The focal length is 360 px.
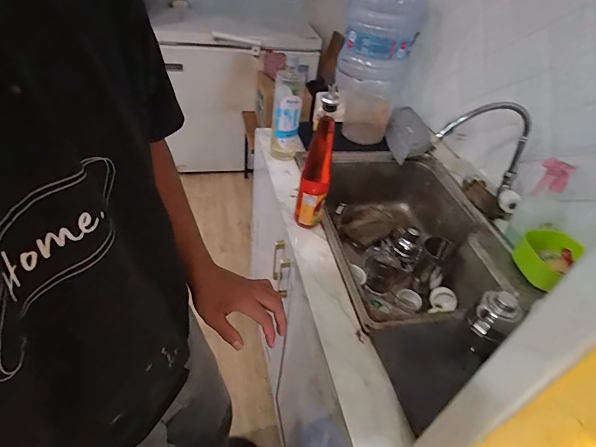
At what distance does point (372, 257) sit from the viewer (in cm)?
100.3

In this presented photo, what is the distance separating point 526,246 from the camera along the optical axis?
31.16 inches

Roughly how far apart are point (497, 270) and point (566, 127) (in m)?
0.48

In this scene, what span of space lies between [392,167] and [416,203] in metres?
0.14

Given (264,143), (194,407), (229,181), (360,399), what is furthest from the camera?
(229,181)

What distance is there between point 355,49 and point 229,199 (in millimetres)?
1340

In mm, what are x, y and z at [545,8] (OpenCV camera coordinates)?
(556, -484, 820)

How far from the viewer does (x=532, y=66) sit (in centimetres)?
96.5

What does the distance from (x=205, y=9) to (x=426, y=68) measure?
1.43m

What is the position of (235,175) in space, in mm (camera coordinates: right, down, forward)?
(-403, -310, 2347)

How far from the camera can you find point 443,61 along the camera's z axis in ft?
4.05

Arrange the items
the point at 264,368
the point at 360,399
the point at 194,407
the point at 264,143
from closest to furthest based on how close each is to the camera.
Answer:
the point at 360,399 → the point at 194,407 → the point at 264,143 → the point at 264,368

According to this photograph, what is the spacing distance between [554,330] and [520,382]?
61 millimetres

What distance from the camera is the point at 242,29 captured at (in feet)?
6.90

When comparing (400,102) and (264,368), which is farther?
(264,368)

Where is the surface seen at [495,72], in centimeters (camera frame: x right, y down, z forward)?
(58.4, -44.6, 108.1)

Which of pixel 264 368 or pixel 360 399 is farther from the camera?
pixel 264 368

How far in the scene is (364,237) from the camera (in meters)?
1.05

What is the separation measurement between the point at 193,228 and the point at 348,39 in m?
0.94

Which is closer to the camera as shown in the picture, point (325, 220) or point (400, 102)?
point (325, 220)

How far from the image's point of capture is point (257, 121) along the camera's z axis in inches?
83.79

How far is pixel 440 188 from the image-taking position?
104.0 centimetres

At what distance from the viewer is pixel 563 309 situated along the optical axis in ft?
0.83
